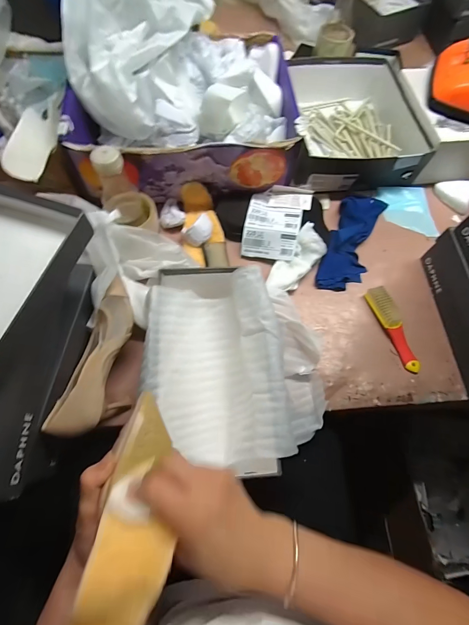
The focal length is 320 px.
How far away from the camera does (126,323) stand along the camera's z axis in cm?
47.3

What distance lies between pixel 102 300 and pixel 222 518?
0.34 metres

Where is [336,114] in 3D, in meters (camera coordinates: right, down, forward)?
(0.242, -0.471, 0.756)

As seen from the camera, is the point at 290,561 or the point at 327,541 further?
the point at 327,541

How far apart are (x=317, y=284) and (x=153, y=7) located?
54.7 cm

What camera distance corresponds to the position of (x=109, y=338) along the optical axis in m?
0.46

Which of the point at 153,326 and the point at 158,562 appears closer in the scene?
the point at 158,562

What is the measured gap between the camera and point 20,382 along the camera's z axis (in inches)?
13.68

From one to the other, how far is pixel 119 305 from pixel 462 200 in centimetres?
70.7

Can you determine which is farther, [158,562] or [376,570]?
[376,570]

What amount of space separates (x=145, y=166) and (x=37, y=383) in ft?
1.28

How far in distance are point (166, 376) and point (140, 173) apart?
368 mm

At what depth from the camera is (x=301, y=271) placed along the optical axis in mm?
574

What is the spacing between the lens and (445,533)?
0.78 m

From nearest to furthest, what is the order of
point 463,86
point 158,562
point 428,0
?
point 158,562, point 463,86, point 428,0

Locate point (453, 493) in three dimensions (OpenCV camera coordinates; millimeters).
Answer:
(516, 428, 750)

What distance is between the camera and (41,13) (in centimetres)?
64.2

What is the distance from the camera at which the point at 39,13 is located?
64.1 centimetres

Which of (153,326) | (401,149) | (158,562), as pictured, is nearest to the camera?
(158,562)

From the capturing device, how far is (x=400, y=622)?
24.8cm

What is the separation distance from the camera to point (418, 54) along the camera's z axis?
918 mm

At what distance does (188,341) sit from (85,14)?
53.8cm

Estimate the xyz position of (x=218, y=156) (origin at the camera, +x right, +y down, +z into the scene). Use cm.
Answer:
(-2.7, -26.8, 54.4)
